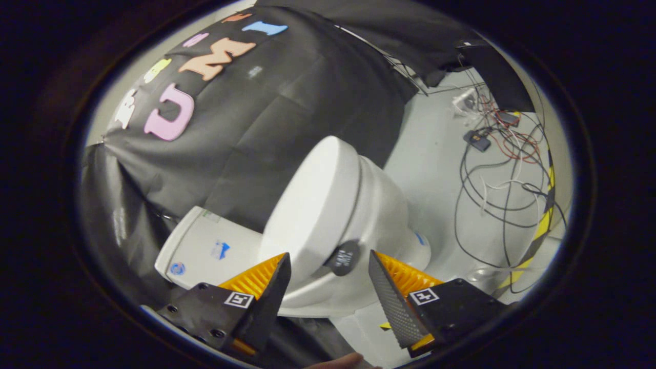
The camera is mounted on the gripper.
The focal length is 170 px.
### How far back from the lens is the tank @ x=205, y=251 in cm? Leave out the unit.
32.2

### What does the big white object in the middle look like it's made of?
Glossy ceramic or plastic

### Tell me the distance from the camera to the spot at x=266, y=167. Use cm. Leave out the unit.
66.2

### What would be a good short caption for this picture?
Gripper facing a white toilet

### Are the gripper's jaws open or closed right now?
The gripper is open, with a clear gap between its two fingers.

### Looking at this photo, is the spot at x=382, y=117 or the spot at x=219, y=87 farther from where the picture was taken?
spot at x=382, y=117

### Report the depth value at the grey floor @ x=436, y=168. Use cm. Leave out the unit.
56.3

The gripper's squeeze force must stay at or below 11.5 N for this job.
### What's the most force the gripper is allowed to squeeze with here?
The gripper may squeeze with at most 11.5 N.

